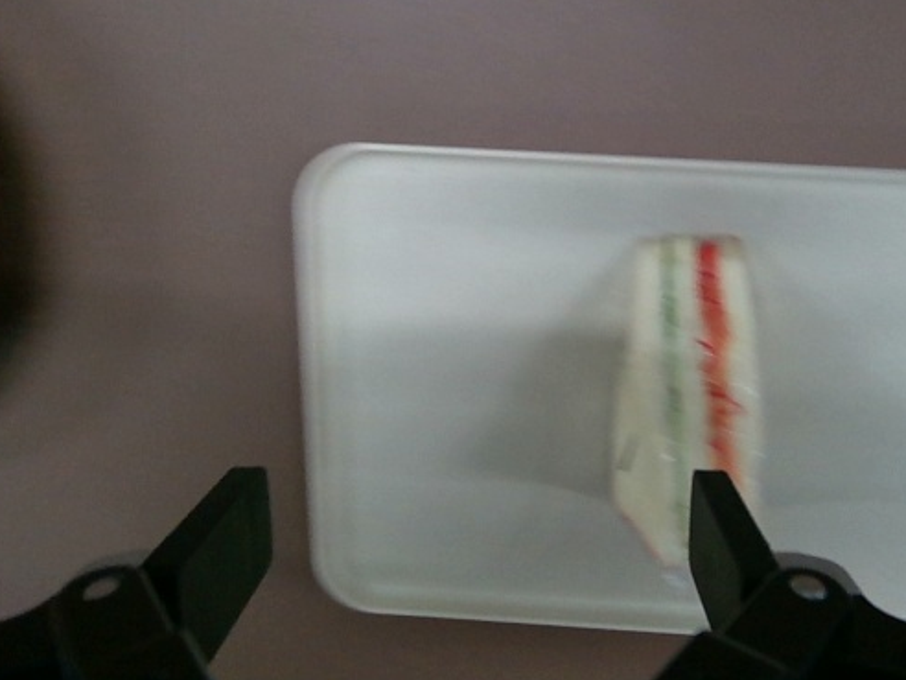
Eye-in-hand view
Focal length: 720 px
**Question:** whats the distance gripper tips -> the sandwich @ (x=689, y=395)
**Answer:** 6.5 inches.

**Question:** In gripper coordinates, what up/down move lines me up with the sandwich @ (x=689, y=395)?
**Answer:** Down 1.4 inches.

